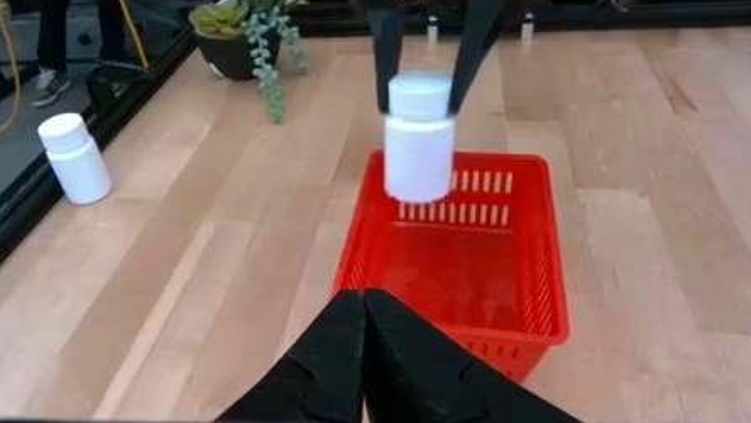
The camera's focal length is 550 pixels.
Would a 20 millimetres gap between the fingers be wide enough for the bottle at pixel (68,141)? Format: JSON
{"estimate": false}
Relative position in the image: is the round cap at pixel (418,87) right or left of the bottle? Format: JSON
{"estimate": "right"}
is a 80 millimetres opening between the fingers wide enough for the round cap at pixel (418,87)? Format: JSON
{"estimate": true}
